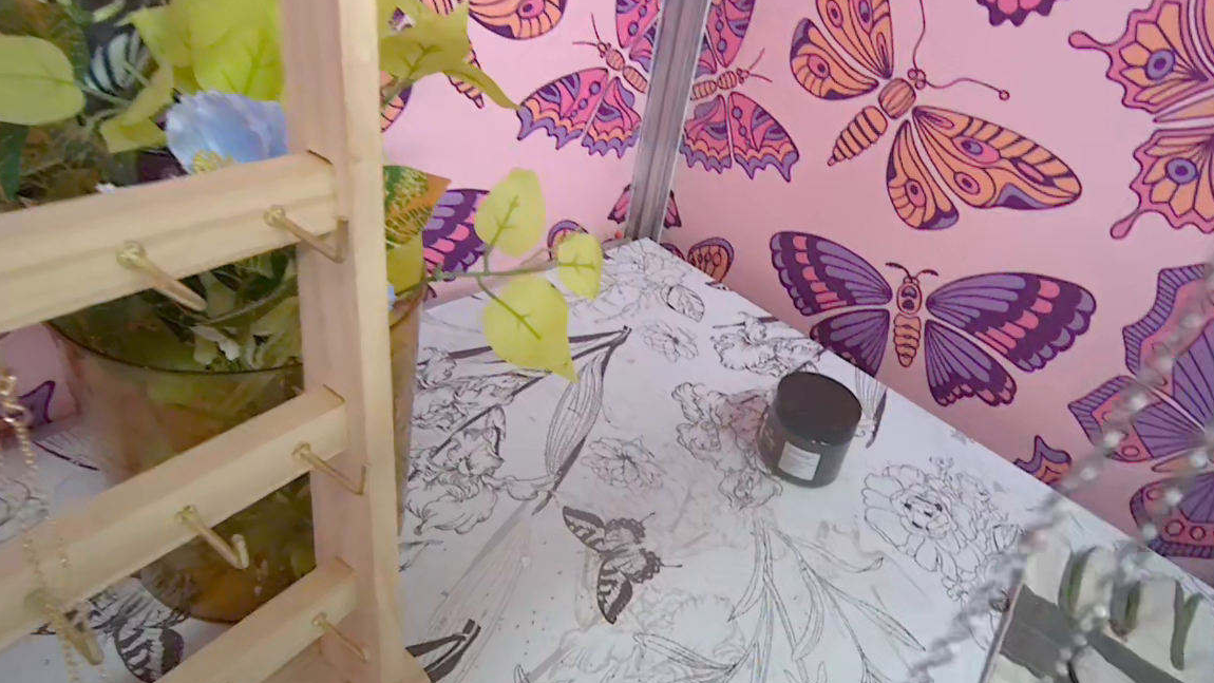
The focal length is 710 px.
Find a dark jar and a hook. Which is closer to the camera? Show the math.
Dark jar: pixel (812, 417), depth ≈ 55.5 cm
Hook: pixel (341, 232), depth ≈ 23.4 cm
Comparison: 23.4 < 55.5
Answer: hook
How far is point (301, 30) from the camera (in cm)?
21.5
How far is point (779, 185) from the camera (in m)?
0.786
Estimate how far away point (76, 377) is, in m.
0.303
